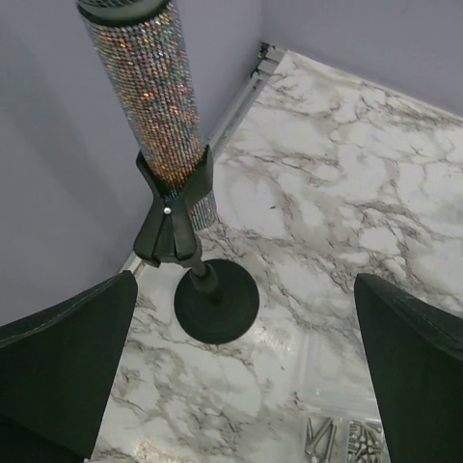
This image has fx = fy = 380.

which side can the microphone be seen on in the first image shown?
left
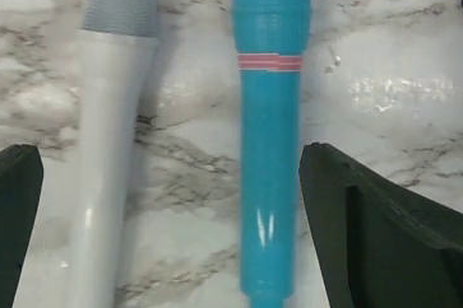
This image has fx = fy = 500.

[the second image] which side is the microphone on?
left
